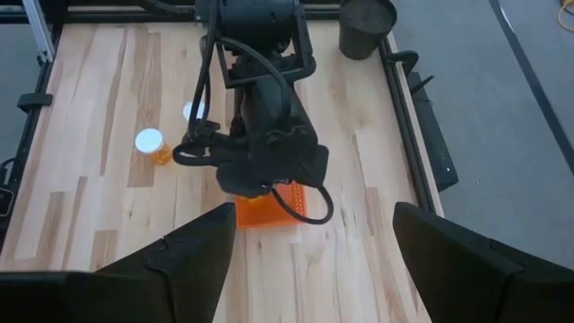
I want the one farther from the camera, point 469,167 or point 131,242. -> That would be point 469,167.
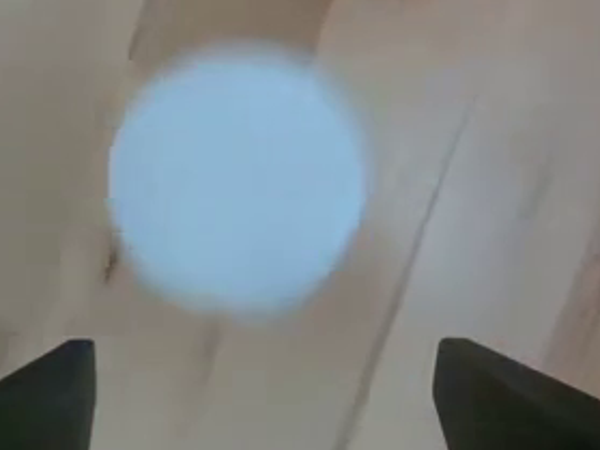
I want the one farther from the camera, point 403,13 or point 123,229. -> That would be point 403,13.
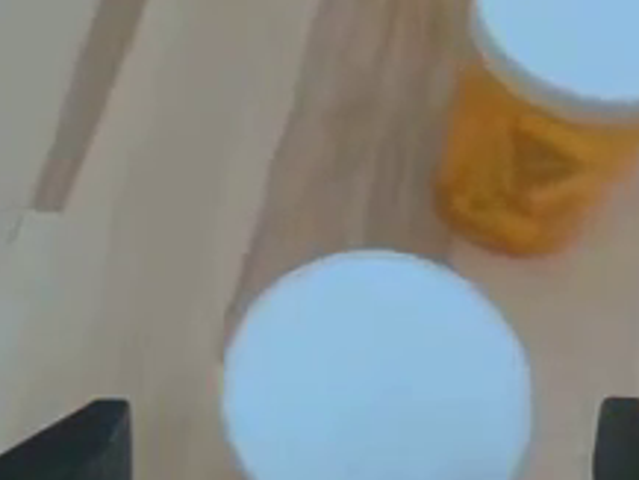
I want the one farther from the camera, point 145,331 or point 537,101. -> That would be point 145,331.
